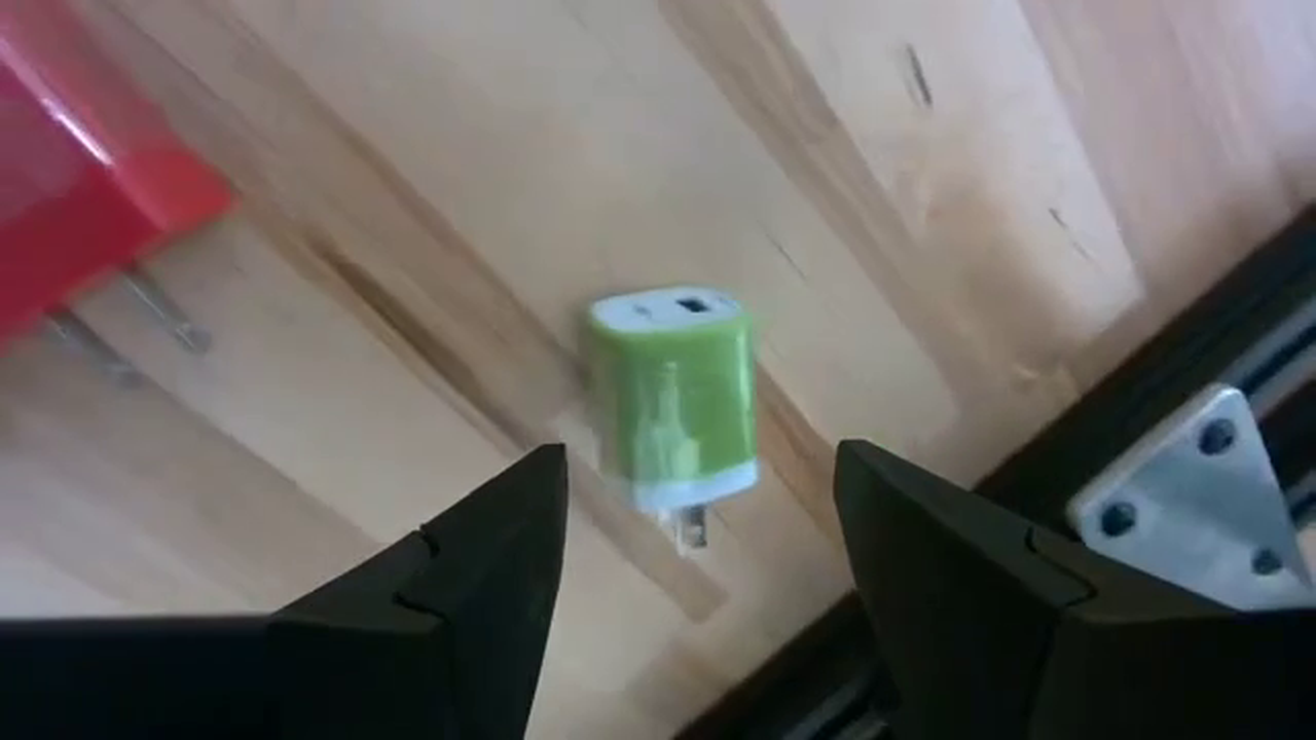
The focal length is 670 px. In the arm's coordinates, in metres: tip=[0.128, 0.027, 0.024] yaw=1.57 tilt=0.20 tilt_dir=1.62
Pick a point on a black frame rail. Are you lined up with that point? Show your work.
Black frame rail: pixel (1111, 418)
Going straight down, the gripper lands at: (695, 437)
Error right in the picture ≈ 0.114 m
Error up in the picture ≈ -0.015 m (measured in the arm's xy plane; from this camera angle, the point appears above the landing spot)
Picture right, in the arm's axes = (cos(yaw), sin(yaw)) = (cos(1.57), sin(1.57)) = (0.001, 1.000)
Picture up, in the arm's axes = (-sin(yaw), cos(yaw)) = (-1.000, 0.001)
Move = error right × picture right + error up × picture up = 0.114 × (0.001, 1.000) + (-0.015) × (-1.000, 0.001) = (0.015, 0.114) m
Goal = tip + move = (0.128, 0.027) + (0.015, 0.114) = (0.143, 0.141) m
Distance to move = √(0.015² + 0.114²) = 0.115 m
Lined up (within 0.02 m)? 0.115 ≥ 0.02, so no
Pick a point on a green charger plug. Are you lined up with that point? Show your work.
Green charger plug: pixel (673, 401)
Going straight down, the gripper lands at: (695, 437)
Error right in the picture ≈ -0.004 m
Error up in the picture ≈ 0.007 m
Picture right, in the arm's axes = (cos(yaw), sin(yaw)) = (cos(1.57), sin(1.57)) = (0.001, 1.000)
Picture up, in the arm's axes = (-sin(yaw), cos(yaw)) = (-1.000, 0.001)
Move = error right × picture right + error up × picture up = -0.004 × (0.001, 1.000) + 0.007 × (-1.000, 0.001) = (-0.007, -0.004) m
Goal = tip + move = (0.128, 0.027) + (-0.007, -0.004) = (0.121, 0.023) m
Distance to move = √((-0.007)² + (-0.004)²) = 0.008 m
Lined up (within 0.02 m)? 0.008 < 0.02, so yes
